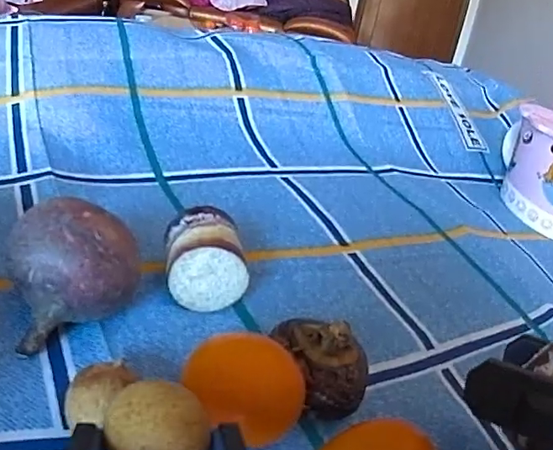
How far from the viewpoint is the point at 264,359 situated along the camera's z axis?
0.151 m

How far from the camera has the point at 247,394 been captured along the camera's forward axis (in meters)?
0.143

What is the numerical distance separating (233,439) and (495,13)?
422.6cm

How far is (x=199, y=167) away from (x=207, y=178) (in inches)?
0.45

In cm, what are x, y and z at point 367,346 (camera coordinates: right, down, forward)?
(4.0, 4.9, 21.1)

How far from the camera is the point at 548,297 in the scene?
28.9 cm

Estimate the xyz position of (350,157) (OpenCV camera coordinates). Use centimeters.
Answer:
(5.5, -4.9, 37.2)

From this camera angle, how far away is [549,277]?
1.047ft

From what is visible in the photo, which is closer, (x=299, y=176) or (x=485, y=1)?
(x=299, y=176)

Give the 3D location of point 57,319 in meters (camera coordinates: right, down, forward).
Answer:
(-0.075, 0.031, 0.162)

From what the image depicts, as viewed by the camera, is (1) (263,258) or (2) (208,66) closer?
(1) (263,258)

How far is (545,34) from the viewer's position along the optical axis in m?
2.920

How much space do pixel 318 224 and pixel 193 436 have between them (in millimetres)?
188

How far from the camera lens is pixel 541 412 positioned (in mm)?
124

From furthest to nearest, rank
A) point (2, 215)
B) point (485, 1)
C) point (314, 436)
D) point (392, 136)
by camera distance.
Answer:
point (485, 1), point (392, 136), point (2, 215), point (314, 436)

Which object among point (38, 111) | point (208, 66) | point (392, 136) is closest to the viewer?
point (38, 111)

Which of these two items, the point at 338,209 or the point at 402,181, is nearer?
the point at 338,209

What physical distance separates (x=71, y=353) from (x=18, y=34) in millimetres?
252

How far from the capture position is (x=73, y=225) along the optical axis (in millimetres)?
160

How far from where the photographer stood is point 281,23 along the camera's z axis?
3.105 metres

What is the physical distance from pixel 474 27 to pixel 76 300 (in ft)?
14.562

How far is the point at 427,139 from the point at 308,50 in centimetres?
12.4

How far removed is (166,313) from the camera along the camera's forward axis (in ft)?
0.643
